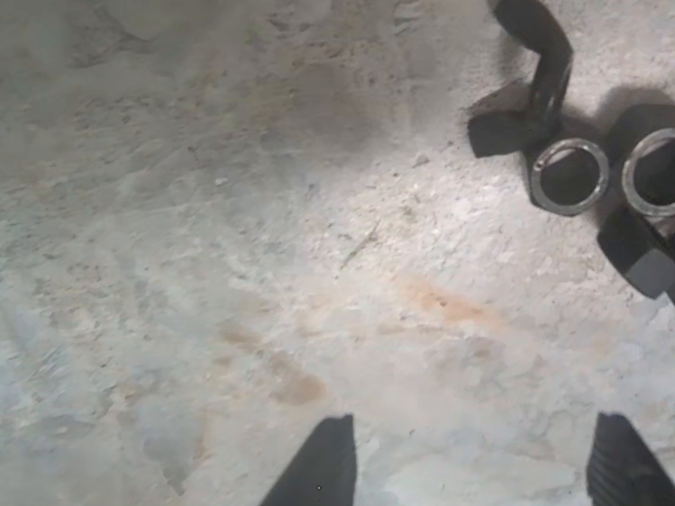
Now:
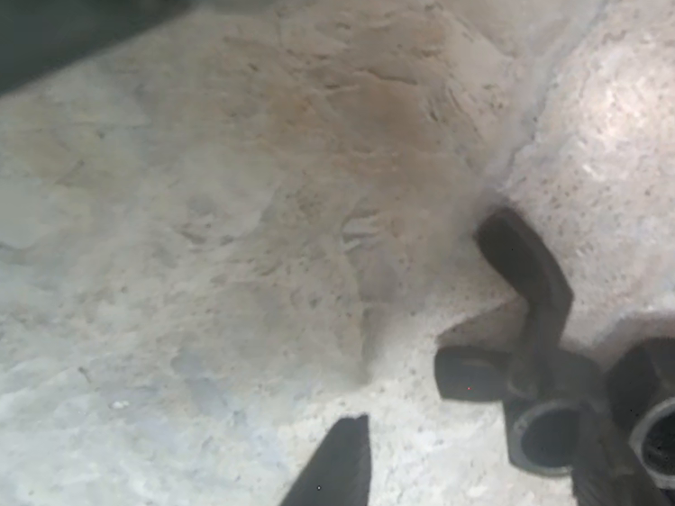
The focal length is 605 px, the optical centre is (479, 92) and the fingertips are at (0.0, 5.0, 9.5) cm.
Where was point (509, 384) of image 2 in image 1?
[527, 128]
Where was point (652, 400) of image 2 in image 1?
[639, 137]
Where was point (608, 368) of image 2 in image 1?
[605, 132]
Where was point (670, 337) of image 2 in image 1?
[651, 103]
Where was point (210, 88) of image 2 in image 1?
out of view
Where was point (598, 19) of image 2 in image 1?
out of view
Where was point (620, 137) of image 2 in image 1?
out of view
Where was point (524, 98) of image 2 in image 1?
out of view
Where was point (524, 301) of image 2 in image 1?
[535, 60]
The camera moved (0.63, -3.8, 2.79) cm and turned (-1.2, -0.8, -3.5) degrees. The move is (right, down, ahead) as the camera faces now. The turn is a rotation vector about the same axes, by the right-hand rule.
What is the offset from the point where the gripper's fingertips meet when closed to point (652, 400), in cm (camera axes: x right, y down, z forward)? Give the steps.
In image 1: (639, 137)
Lens distortion: small
With the camera's turn undone = (639, 137) rotated by (1.2, 0.8, 3.5) degrees = (645, 134)
Parallax in y = 134 - 400 = -266 px
Pixels from centre = 134 - 92 = 42 px
Depth = (focal length * move down - pixels from centre * move ahead) / parallax = (605 * (-3.8) - 42 * 2.79) / (-266) = (-2299 - 117.18) / (-266) = -2416.18 / (-266) = 9.1 cm
Right of the camera ≈ 2.6 cm
Down from the camera ≈ 4.3 cm
From the fingertips = (right, down, depth) - fingertips = (2.6, 4.3, 9.1) - (0.0, 5.0, 9.5) = (2.6, -0.7, -0.4) cm
Between the fingers? maybe
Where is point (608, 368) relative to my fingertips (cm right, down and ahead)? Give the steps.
In image 1: (605, 132)
Lens distortion: small
With the camera's turn undone = (605, 132) rotated by (1.2, 0.8, 3.5) degrees = (611, 127)
Parallax in y = 127 - 368 = -241 px
Pixels from centre = 127 - 92 = 35 px
Depth = (focal length * move down - pixels from centre * move ahead) / parallax = (605 * (-3.8) - 35 * 2.79) / (-241) = (-2299 - 97.65) / (-241) = -2396.65 / (-241) = 9.9 cm
Right of the camera ≈ 2.1 cm
Down from the camera ≈ 4.3 cm
From the fingertips = (right, down, depth) - fingertips = (2.1, 4.3, 9.9) - (0.0, 5.0, 9.5) = (2.1, -0.7, 0.4) cm
Between the fingers? maybe
